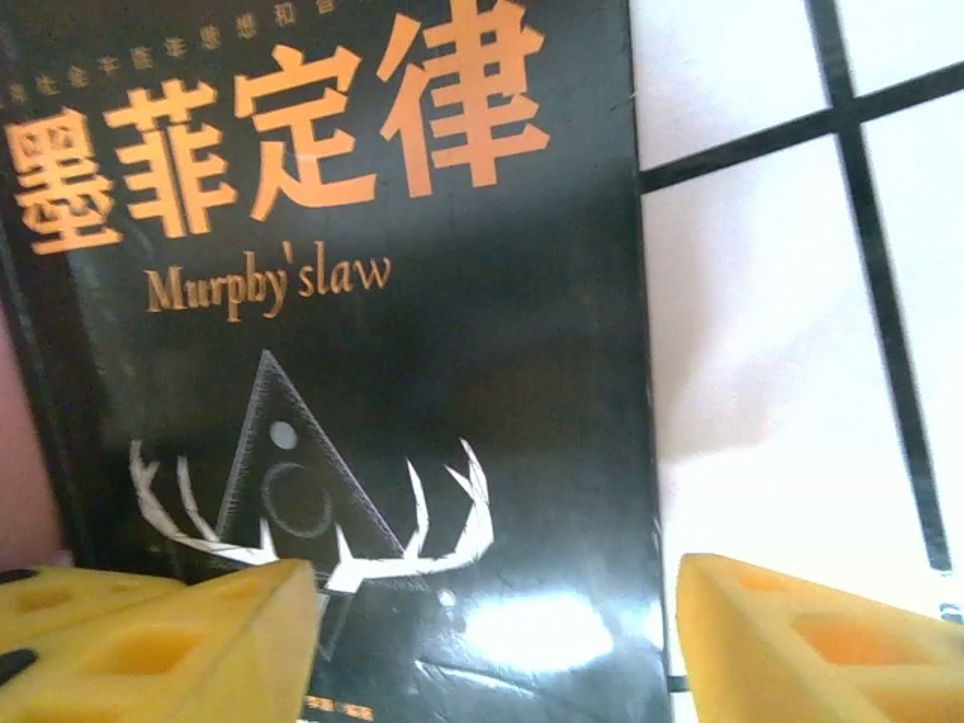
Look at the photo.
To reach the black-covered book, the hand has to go left.
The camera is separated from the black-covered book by 11.1 cm.
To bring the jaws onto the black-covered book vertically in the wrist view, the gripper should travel 3.6 cm up.
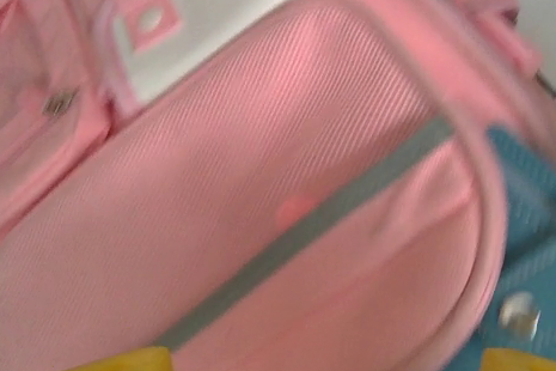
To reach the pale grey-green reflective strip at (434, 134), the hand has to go right.
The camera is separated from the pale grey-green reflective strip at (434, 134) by 15.1 cm.
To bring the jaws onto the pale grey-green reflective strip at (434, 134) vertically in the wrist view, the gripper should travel 2.3 cm up.
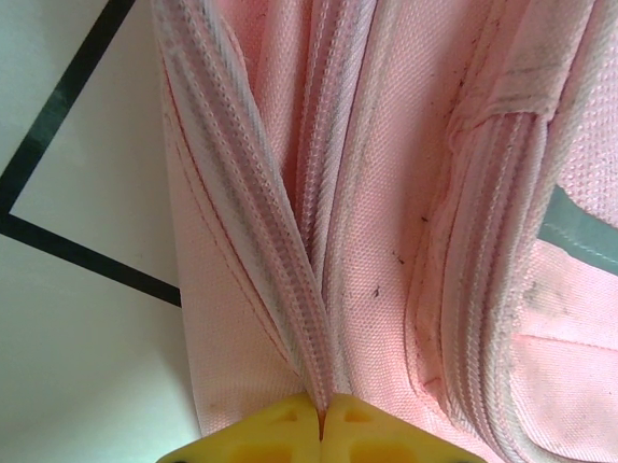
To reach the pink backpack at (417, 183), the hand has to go right.
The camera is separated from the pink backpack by 11.1 cm.
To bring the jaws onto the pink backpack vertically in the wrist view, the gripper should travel 4.1 cm up.
